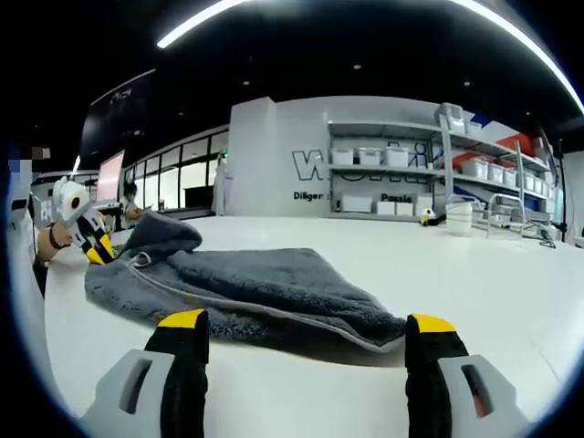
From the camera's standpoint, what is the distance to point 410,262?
0.310m

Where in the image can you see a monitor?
[109, 178]

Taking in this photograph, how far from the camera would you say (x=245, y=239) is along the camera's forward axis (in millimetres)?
514

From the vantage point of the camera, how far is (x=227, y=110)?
9.799 feet

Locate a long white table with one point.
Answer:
[511, 292]

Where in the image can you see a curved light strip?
[196, 22]

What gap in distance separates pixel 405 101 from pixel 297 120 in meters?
1.780

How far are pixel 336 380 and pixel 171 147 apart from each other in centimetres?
572.0

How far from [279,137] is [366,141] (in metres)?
1.322

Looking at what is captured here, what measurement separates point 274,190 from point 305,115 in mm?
1292

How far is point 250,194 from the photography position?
112.16 inches

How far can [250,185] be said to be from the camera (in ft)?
9.283

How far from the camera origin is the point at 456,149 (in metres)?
2.057

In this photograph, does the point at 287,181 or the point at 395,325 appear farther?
the point at 287,181

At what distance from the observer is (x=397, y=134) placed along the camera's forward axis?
7.098ft

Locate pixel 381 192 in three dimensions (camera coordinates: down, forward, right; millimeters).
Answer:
(-523, 2521, 1118)

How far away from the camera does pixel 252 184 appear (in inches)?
111.09

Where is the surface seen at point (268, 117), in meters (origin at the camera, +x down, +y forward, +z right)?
(-1.751, 2.627, -0.521)

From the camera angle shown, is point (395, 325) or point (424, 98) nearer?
point (395, 325)

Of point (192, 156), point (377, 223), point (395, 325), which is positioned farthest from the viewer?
point (192, 156)
